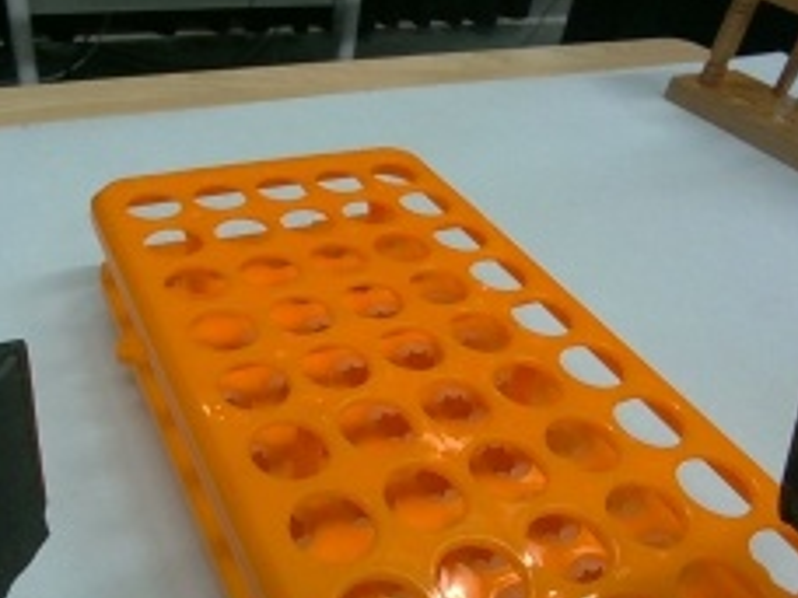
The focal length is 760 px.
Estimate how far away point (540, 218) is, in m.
0.369
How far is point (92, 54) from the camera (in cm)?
200.1
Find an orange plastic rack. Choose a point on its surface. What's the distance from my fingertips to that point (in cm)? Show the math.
Where the fingertips would meet: at (404, 394), depth ~ 11.4 cm
Orange plastic rack: at (484, 519), depth ~ 16.4 cm
Forward = object depth - fingertip depth = 16.4 - 11.4 = 5.0 cm
Right of the fingertips ~ 2.2 cm
Down from the fingertips ~ 3.0 cm
Total distance = sqrt(forward**2 + right**2 + down**2) = sqrt(5.0**2 + 2.2**2 + 3.0**2) = 6.2 cm
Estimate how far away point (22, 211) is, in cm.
32.3
